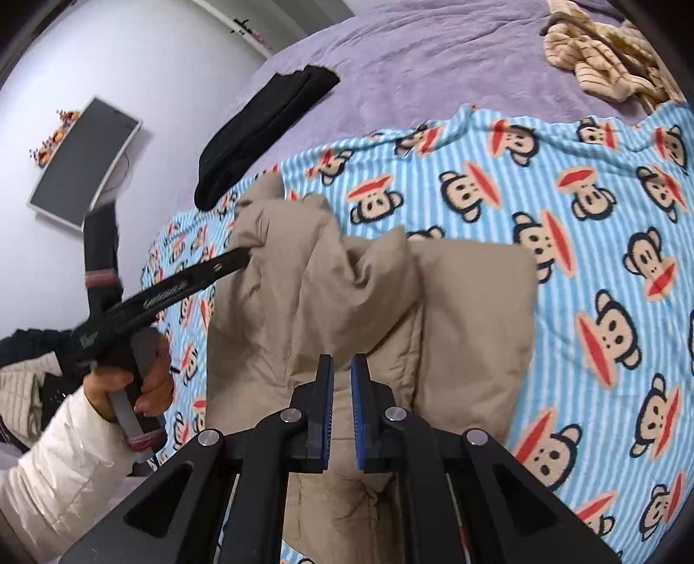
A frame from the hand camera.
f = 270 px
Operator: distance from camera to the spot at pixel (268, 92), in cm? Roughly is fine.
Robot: roughly 55 cm
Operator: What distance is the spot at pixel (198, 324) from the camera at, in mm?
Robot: roughly 446 mm
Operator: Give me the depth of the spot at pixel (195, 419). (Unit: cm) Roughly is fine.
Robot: roughly 38 cm
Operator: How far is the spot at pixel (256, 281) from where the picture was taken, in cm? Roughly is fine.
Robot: roughly 21 cm
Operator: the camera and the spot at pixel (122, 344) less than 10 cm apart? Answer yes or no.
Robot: no
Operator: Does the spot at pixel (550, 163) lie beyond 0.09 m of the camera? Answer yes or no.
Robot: yes
